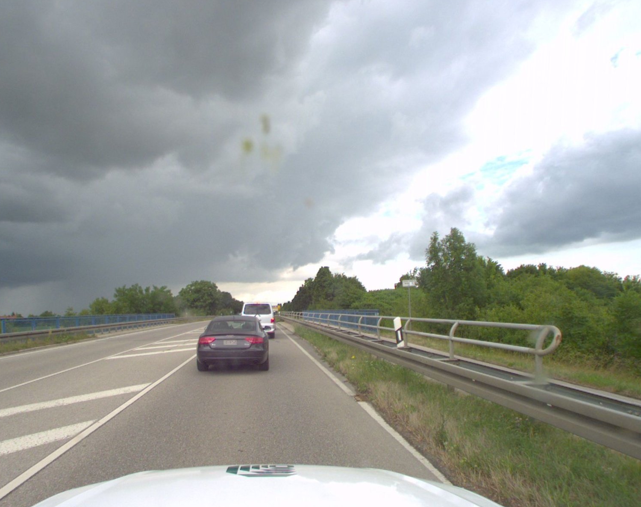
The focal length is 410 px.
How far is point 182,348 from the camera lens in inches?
617

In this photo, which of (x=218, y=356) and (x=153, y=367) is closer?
(x=218, y=356)

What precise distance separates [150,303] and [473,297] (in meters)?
39.2

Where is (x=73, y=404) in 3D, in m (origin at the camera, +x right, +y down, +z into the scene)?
(-4.10, 2.43, 6.07)

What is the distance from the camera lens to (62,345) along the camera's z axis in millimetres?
17327

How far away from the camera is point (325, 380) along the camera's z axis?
872 cm

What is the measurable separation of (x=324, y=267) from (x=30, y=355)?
49423 millimetres

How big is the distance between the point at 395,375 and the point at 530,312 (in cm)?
708

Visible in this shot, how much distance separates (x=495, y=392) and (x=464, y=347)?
34.8 feet

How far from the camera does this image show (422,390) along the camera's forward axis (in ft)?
20.9

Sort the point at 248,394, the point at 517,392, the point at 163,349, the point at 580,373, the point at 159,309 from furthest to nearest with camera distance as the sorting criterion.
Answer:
the point at 159,309 > the point at 163,349 > the point at 580,373 > the point at 248,394 > the point at 517,392

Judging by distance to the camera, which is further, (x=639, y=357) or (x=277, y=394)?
(x=639, y=357)

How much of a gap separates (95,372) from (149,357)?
3188 mm

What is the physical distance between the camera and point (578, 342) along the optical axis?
1162cm

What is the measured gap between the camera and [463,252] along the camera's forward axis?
18.7 meters

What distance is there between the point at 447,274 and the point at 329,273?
4180 cm

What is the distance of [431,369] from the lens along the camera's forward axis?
645cm

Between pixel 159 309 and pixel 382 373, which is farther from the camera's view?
pixel 159 309

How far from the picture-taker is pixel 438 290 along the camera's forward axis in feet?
61.5

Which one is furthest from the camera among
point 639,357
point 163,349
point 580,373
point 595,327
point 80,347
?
point 80,347

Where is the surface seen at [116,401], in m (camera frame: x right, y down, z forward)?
(-3.50, 2.46, 6.37)

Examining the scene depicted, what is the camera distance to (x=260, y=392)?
741cm

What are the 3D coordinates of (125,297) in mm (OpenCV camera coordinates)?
(-23486, 5041, 46294)
